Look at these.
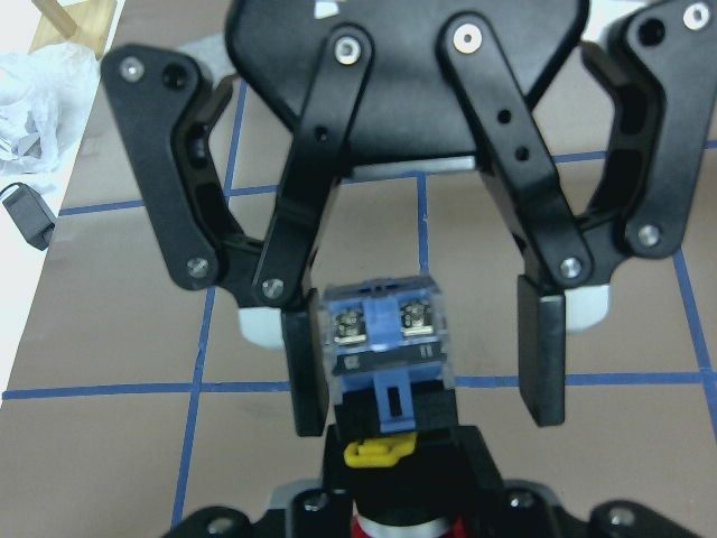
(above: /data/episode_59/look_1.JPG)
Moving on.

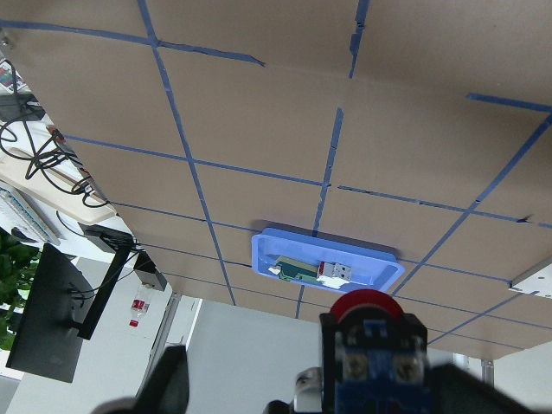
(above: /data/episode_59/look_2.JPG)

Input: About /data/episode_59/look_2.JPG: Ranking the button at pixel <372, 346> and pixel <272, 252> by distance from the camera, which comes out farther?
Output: pixel <272, 252>
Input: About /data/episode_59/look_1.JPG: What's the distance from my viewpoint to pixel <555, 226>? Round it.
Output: 12 centimeters
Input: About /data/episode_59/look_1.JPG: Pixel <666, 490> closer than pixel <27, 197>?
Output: yes
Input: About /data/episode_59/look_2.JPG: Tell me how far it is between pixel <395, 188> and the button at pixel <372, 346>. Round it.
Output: 52 centimeters
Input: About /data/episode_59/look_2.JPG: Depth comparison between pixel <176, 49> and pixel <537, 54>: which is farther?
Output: pixel <176, 49>
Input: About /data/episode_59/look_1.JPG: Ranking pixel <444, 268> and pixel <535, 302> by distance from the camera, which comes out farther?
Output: pixel <444, 268>
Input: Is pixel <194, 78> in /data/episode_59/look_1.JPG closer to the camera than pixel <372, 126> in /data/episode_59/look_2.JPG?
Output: yes
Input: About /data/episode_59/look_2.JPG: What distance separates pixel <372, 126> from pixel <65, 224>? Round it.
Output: 117 centimeters
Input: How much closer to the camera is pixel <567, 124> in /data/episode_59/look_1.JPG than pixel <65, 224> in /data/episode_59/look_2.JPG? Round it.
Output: 80 centimeters
